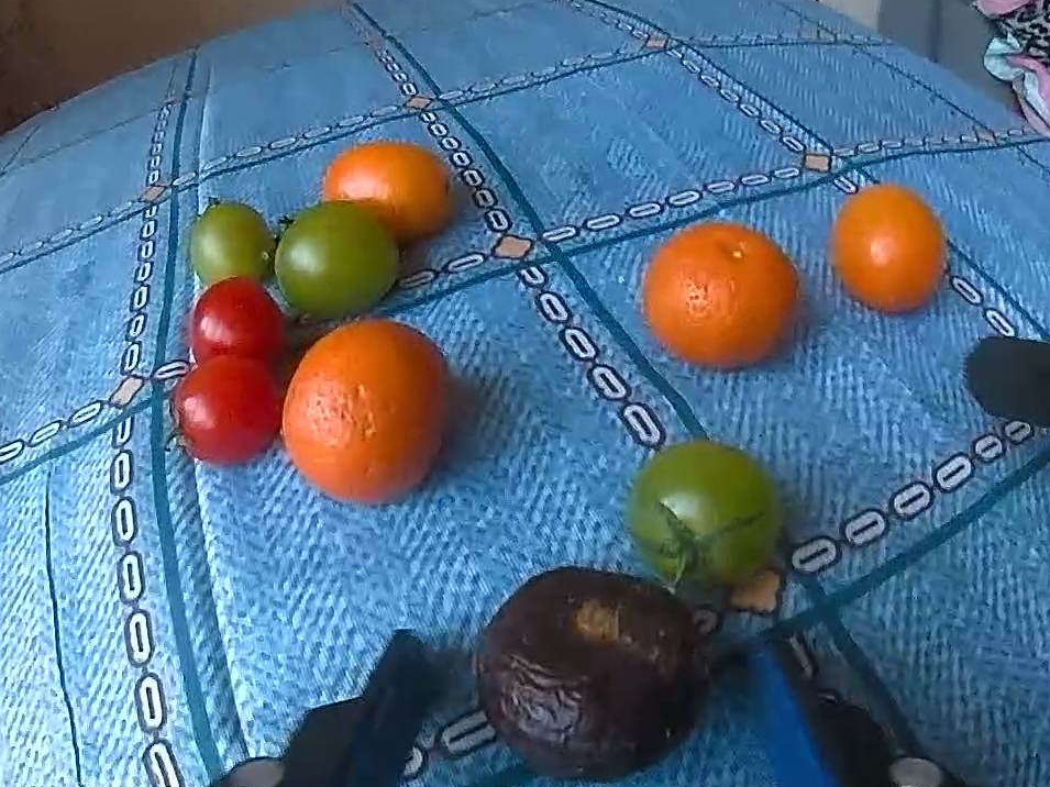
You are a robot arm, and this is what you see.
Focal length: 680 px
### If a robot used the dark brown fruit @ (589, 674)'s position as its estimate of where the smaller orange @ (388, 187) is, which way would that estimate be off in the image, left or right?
right

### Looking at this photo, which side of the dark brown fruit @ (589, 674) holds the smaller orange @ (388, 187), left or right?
left

